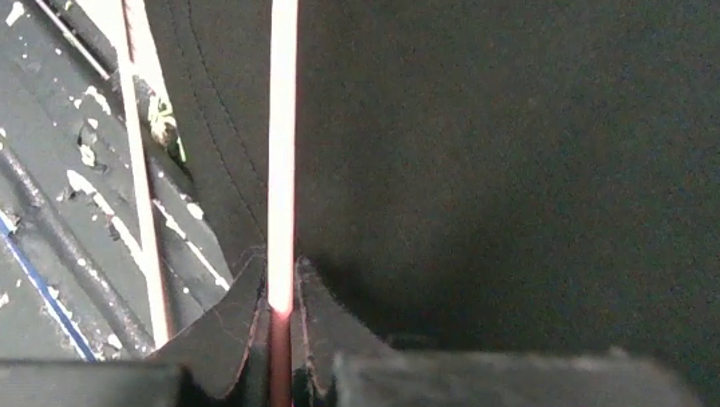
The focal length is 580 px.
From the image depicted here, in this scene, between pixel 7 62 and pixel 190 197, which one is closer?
pixel 190 197

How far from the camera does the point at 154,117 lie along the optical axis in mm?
182

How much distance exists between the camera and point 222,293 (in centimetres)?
16.8

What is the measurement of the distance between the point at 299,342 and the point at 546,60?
99 mm

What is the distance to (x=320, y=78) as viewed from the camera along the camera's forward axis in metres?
0.166

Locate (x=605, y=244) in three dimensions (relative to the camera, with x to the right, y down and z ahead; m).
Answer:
(0.056, 0.009, 0.142)

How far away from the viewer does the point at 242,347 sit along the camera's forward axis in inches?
3.32

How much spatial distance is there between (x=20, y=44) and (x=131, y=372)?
21.3cm

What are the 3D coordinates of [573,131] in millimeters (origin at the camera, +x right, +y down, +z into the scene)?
(51, -17, 146)

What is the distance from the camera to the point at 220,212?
169mm

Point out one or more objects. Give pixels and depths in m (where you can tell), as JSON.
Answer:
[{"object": "wire", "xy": [284, 71]}, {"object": "skirt", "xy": [561, 111], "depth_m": 0.148}]

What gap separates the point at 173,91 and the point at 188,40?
1.7cm

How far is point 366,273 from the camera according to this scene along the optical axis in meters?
0.156

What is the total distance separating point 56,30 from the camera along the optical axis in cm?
19.8

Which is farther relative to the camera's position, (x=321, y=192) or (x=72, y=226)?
(x=72, y=226)

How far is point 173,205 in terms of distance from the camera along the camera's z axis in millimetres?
175

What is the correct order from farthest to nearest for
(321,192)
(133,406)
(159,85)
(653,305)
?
(159,85) → (321,192) → (653,305) → (133,406)

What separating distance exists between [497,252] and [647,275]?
33mm
